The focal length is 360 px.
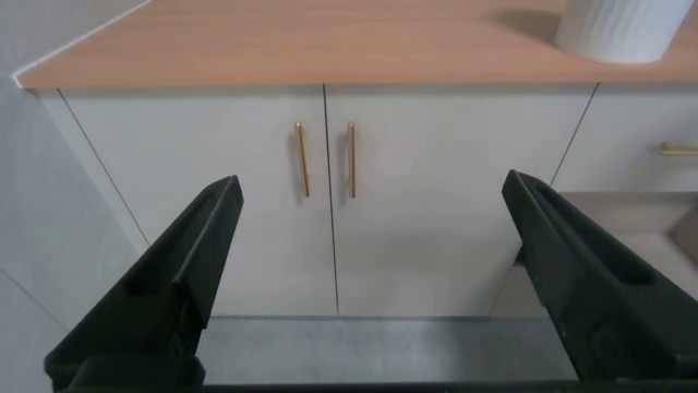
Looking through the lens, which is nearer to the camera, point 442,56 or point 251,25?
point 442,56

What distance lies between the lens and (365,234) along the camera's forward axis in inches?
28.41

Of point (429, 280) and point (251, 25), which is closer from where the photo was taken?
point (251, 25)

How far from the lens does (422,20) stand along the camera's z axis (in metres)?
0.739

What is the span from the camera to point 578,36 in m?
0.506

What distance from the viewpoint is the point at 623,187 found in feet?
2.116

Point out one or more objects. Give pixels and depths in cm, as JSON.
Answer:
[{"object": "cabinet doors", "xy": [323, 198], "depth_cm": 65.6}]

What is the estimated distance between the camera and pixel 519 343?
0.981 m

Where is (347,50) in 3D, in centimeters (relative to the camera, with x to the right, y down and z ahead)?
(-0.1, -25.1, 56.8)

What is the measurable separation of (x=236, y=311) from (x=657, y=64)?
39.23 inches

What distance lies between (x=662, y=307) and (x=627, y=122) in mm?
640

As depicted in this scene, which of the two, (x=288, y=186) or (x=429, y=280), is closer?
(x=288, y=186)

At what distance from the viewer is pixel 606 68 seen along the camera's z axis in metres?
0.494

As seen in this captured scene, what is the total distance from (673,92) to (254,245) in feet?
2.553

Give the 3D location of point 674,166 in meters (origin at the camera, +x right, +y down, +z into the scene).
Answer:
(0.590, -0.068, 0.612)

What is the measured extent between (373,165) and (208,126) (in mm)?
278

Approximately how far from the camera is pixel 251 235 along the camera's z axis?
724 millimetres

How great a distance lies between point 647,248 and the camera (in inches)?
30.07
